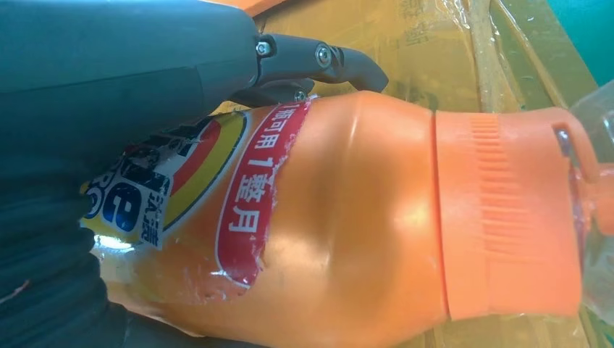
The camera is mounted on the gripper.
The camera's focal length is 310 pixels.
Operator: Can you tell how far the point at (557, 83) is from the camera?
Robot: 0.131 meters
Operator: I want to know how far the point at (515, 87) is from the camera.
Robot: 0.138 meters
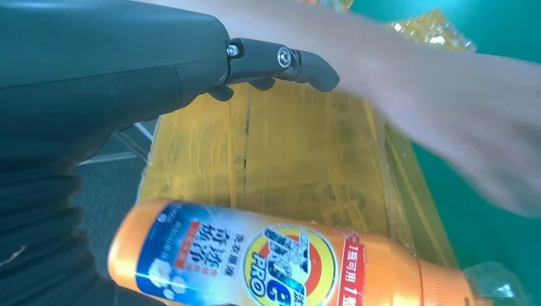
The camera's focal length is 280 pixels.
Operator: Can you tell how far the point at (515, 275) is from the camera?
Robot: 0.213 meters
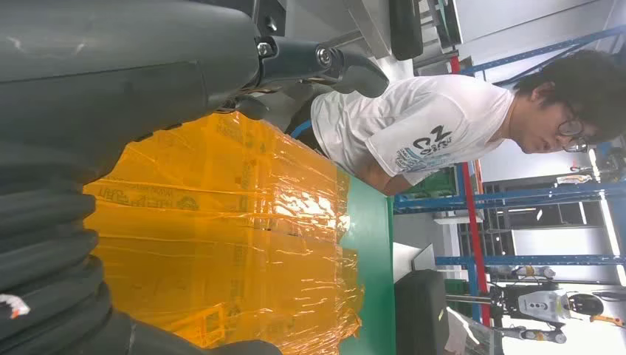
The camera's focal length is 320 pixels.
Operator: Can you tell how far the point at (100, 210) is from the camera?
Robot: 0.240 meters
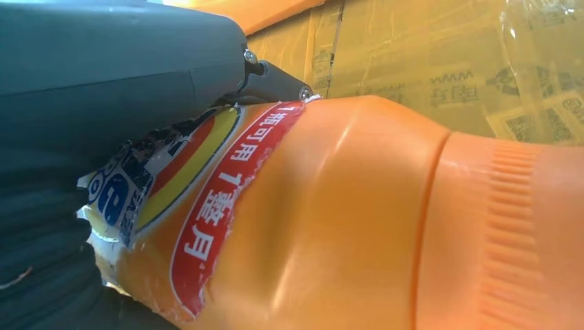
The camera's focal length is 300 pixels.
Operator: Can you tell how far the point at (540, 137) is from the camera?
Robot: 0.129 meters
